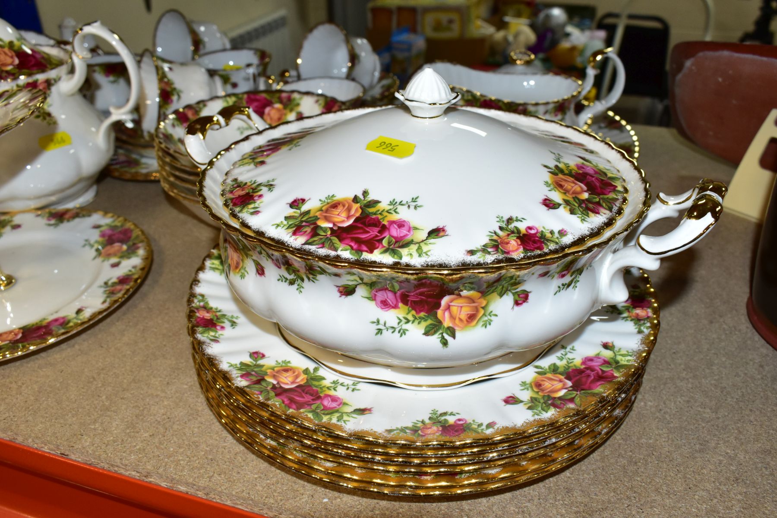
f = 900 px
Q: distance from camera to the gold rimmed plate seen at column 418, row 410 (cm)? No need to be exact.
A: 49
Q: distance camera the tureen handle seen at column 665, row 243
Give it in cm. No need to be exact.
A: 45
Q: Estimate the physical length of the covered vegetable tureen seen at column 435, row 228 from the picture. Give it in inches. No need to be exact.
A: 10
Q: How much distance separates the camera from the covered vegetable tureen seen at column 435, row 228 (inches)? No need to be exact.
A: 18
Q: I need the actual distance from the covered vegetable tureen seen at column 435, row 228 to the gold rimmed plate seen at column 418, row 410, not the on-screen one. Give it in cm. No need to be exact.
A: 10
